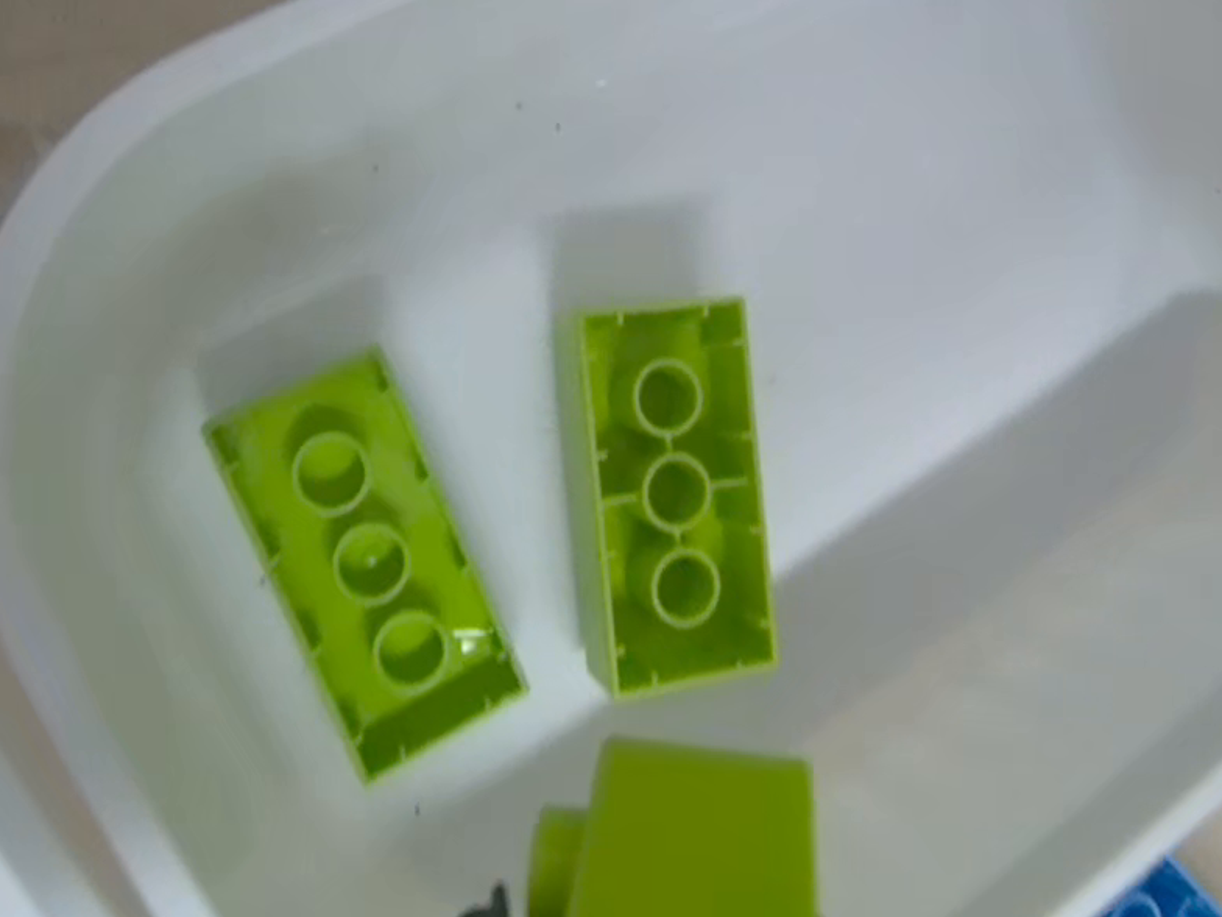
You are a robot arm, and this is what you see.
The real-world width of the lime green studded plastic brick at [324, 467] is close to 3 centimeters.
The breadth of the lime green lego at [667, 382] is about 3 centimeters.
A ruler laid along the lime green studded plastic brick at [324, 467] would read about 6 centimeters.
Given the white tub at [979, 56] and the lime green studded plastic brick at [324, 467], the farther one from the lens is the white tub.
